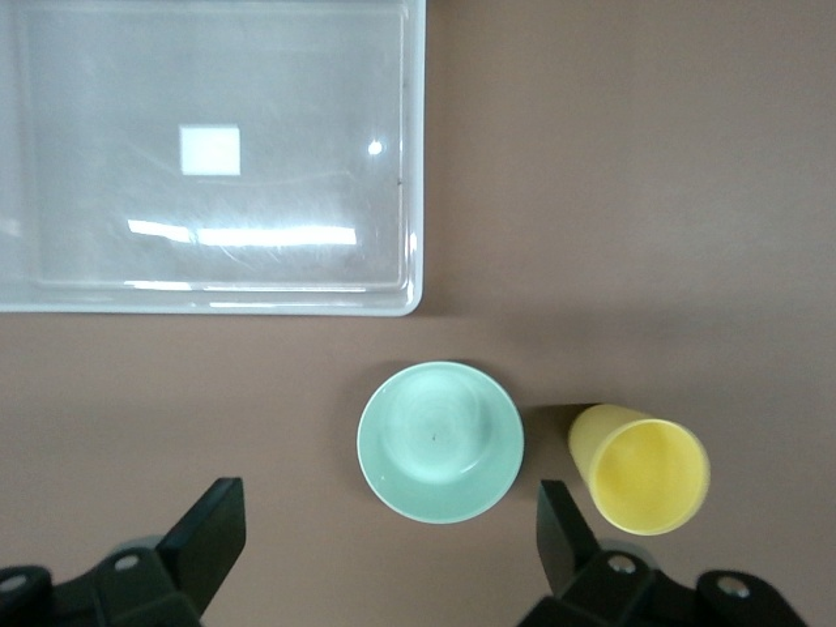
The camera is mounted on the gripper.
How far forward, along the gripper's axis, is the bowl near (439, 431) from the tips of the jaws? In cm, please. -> 23.0 centimetres.
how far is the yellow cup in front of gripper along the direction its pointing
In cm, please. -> 21.0 centimetres.
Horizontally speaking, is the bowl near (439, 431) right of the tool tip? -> Yes.
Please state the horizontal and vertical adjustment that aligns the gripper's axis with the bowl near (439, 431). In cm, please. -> 2.4 centimetres right; 4.6 centimetres down.
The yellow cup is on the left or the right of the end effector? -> Right.
